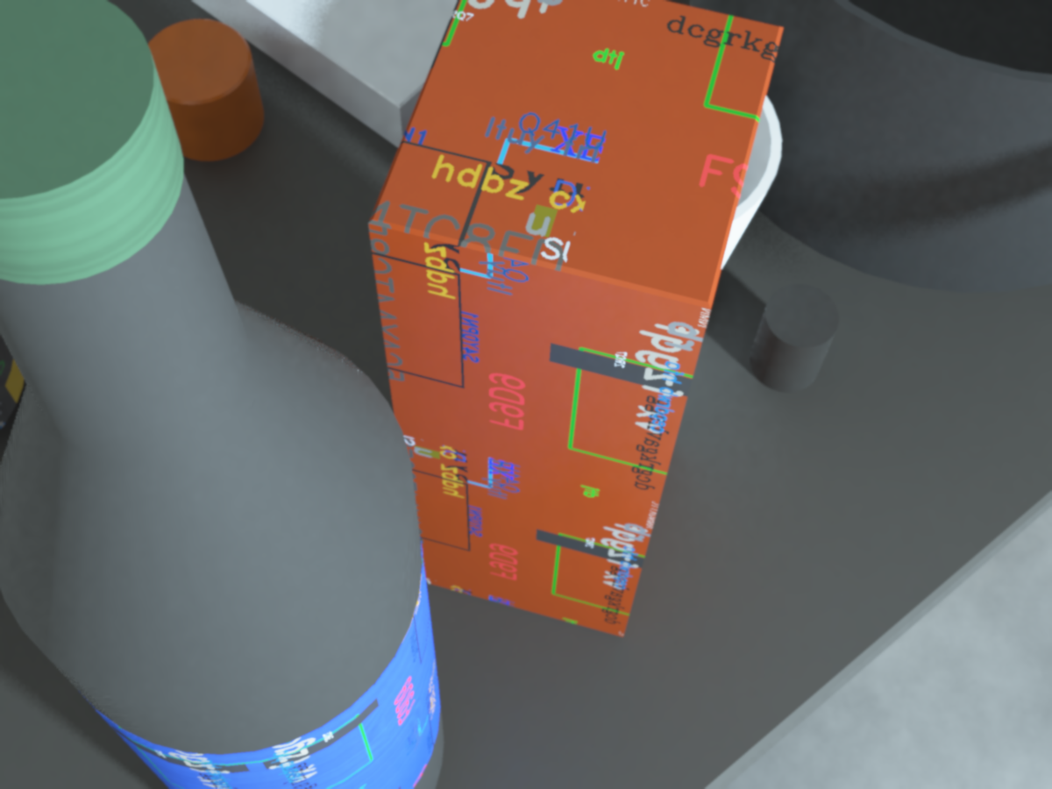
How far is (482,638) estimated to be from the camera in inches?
17.36

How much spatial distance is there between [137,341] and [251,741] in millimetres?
112

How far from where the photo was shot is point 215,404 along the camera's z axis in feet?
0.68

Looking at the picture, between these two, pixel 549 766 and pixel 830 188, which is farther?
pixel 830 188

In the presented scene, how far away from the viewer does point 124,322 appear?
178mm

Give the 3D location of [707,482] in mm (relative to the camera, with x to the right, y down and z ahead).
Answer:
(59, 29, 467)

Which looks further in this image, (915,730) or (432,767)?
(915,730)

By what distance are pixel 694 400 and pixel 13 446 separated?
0.938 feet

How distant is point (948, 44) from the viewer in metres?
0.55

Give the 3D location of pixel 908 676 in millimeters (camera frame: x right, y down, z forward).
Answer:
(316, 233, 1184)

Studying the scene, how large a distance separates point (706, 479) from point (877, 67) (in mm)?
139

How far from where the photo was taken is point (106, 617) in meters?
0.23

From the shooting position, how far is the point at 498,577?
425mm

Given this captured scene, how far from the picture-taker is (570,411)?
0.32 meters

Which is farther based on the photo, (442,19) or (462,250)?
(442,19)

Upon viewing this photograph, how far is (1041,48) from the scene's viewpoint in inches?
21.57

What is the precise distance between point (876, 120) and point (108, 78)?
1.053ft

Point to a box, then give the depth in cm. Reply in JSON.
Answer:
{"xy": [559, 281], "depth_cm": 27.1}
